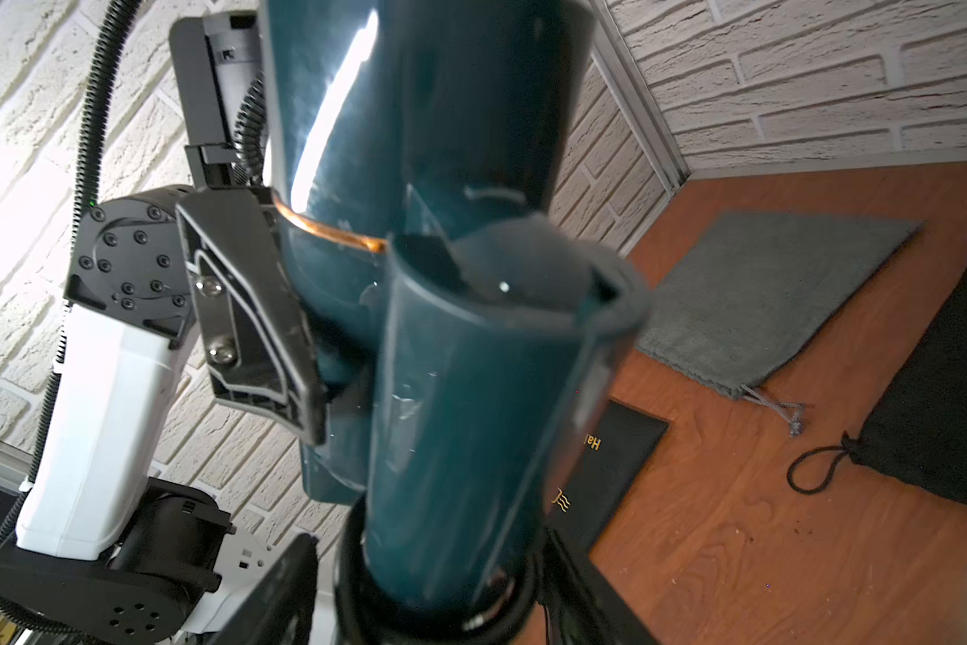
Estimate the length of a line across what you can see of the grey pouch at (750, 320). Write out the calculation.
Physical size ≈ 24.6 cm
Edge pixels: (711, 389), (814, 213)
Size in pixels = sqrt((814 - 711)^2 + (389 - 213)^2) = 204 px
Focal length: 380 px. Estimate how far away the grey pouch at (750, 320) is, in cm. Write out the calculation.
Depth = focal length * physical size / size in pixels = 380 * 24.6 / 204 = 45.8 cm
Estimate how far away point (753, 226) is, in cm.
51.5
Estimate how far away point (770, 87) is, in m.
0.478
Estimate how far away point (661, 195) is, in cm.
72.9
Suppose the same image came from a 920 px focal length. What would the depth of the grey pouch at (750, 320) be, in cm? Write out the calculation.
Depth = focal length * physical size / size in pixels = 920 * 24.6 / 204 = 110.9 cm
